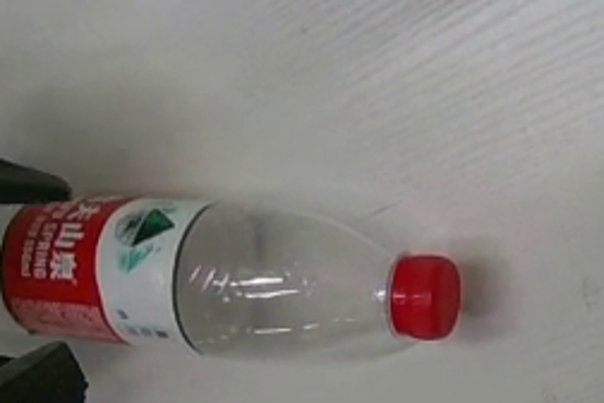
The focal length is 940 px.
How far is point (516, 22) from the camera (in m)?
0.354
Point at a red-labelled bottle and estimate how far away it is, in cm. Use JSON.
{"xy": [133, 269], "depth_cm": 37.0}
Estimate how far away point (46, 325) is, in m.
0.404
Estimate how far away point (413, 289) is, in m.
0.351
